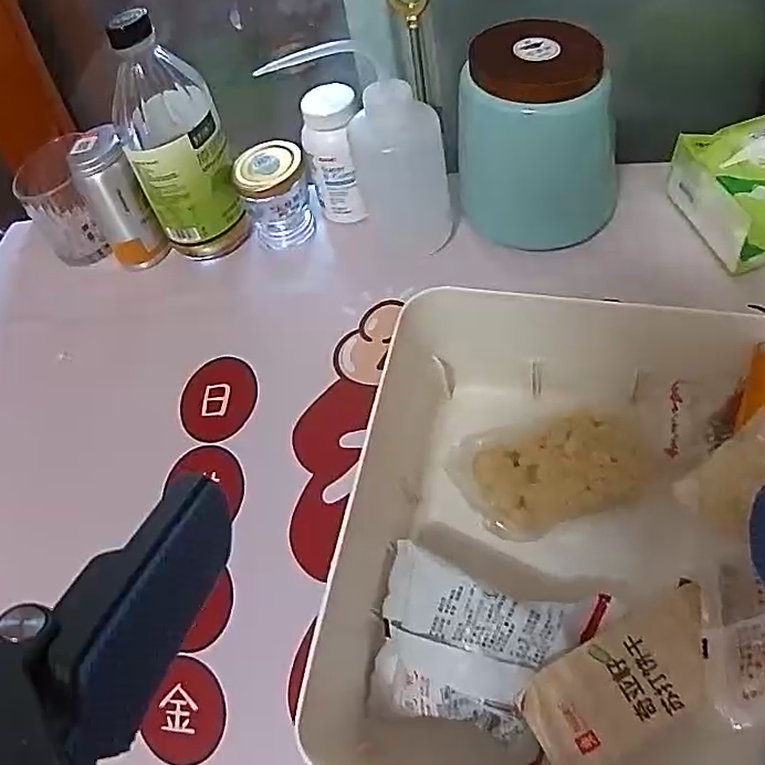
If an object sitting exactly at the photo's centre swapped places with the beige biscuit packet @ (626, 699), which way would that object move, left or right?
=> right
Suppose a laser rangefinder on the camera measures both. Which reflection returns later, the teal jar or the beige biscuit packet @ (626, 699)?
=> the teal jar
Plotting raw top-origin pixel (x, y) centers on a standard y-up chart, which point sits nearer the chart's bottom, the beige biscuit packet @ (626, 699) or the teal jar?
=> the teal jar
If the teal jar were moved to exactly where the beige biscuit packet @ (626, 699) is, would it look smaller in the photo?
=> no
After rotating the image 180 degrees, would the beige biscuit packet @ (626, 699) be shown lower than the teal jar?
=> no
